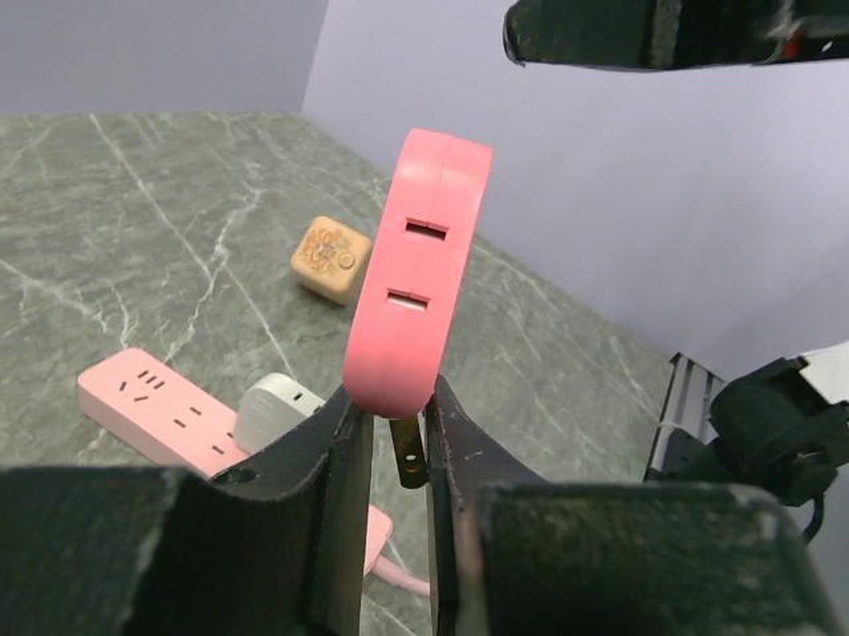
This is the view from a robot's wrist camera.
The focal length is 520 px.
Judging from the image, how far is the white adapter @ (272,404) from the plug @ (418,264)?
207 millimetres
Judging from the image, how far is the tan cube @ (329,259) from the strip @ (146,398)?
191 millimetres
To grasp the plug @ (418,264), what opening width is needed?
16 millimetres
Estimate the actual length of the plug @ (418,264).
52 millimetres
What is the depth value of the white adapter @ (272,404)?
273 millimetres
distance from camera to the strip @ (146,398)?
304 millimetres
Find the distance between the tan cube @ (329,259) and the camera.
445 millimetres
